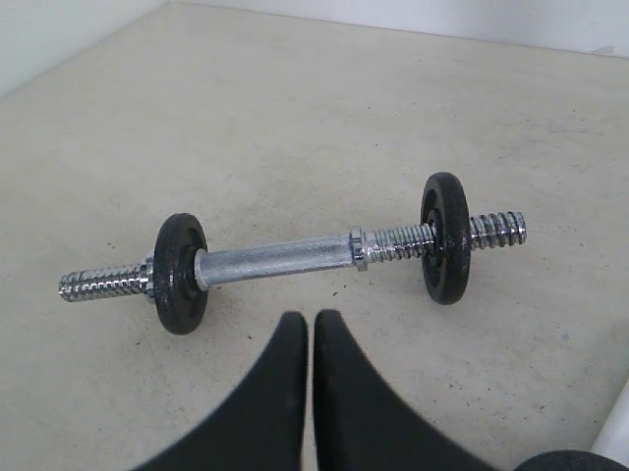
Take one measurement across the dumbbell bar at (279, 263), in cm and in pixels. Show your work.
True size ≈ 34.6 cm
Edge pixels: (63, 298), (525, 225)
Apparent size = sqrt((525 - 63)^2 + (298 - 225)^2) = 468 px
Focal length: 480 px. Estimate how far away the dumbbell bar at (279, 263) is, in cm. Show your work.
Distance from the camera = focal length * true size / apparent size = 480 * 34.6 / 468 = 35.5 cm
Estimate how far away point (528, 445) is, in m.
0.282
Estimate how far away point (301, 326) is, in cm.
10.7
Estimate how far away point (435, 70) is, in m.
0.602
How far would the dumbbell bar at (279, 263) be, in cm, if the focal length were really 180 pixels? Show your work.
Distance from the camera = focal length * true size / apparent size = 180 * 34.6 / 468 = 13.3 cm
